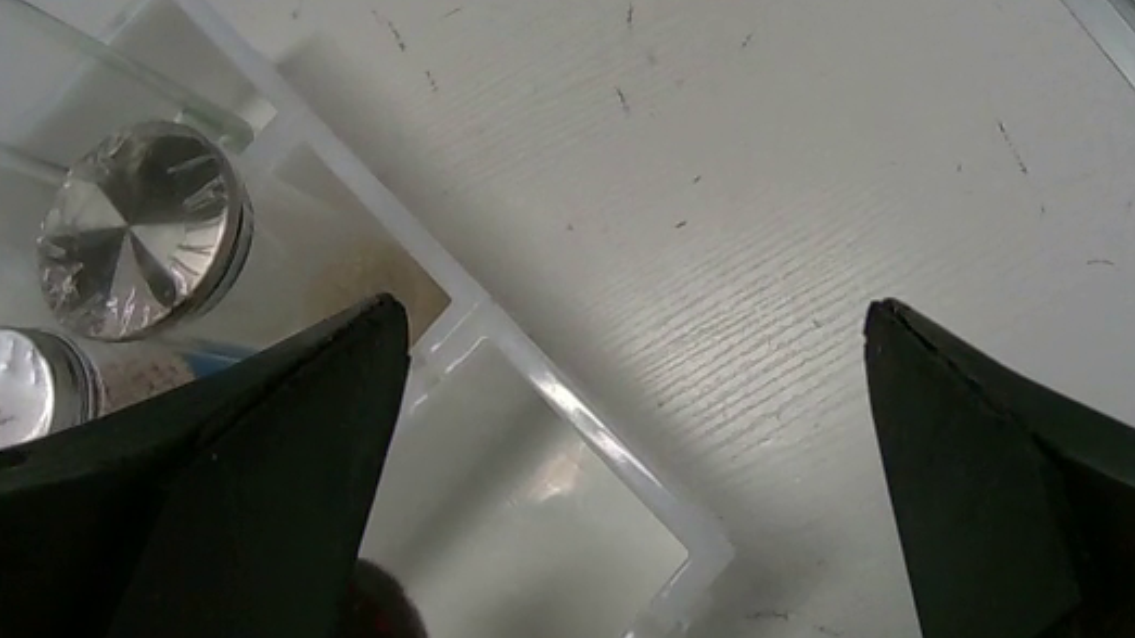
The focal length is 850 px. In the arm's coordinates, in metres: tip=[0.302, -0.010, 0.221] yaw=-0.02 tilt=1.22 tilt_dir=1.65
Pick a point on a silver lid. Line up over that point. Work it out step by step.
Silver lid: at (146, 226)
Going straight down, the gripper lands at: (791, 425)
Gap right in the image ≈ -0.169 m
Gap up in the image ≈ 0.046 m
Image right, in the arm's axes = (cos(yaw), sin(yaw)) = (cos(-0.02), sin(-0.02)) = (1.000, -0.020)
Image up, in the arm's axes = (-sin(yaw), cos(yaw)) = (0.020, 1.000)
Move = gap right * image right + gap up * image up = -0.169 * (1.000, -0.020) + 0.046 * (0.020, 1.000) = (-0.168, 0.049) m
Goal = tip + move = (0.302, -0.010) + (-0.168, 0.049) = (0.134, 0.039) m
Length of the move = sqrt((-0.168)^2 + 0.049^2) = 0.175 m
Lined up already (within 0.02 m)? 0.175 >= 0.02, so no
